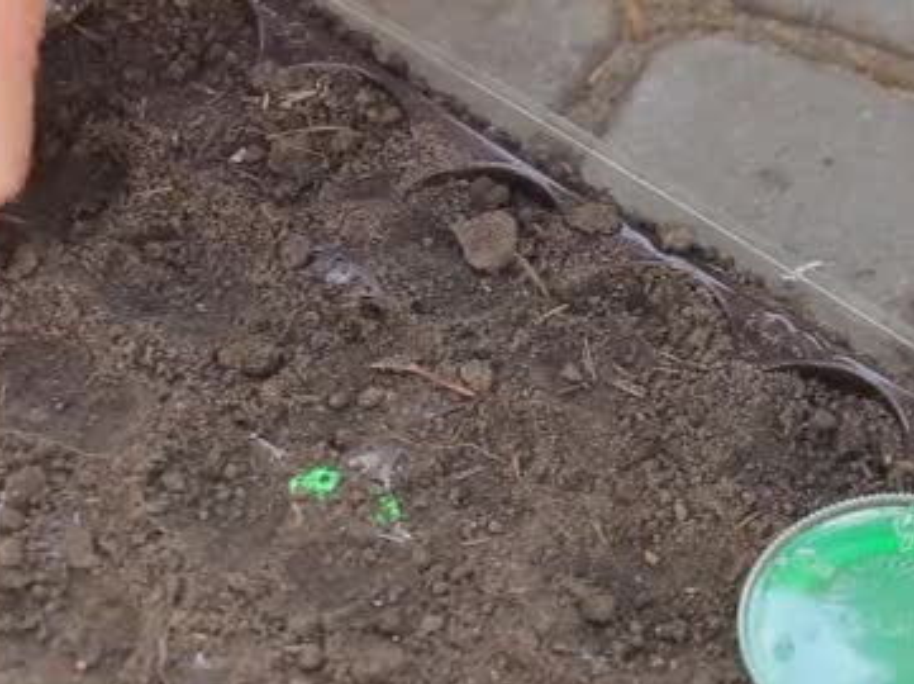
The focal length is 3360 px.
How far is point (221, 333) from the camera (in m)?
0.758
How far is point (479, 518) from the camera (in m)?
0.729
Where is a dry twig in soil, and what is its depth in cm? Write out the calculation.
Position in the image: (426, 378)
Endpoints: (370, 366), (474, 393)
Apparent span = sqrt((474 - 370)**2 + (393 - 366)**2) = 107 px
Physical span ~ 2.4 cm
Depth = focal length * physical span / apparent span = 3360 * 2.4 / 107 = 75.4 cm
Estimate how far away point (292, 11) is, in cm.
81.0
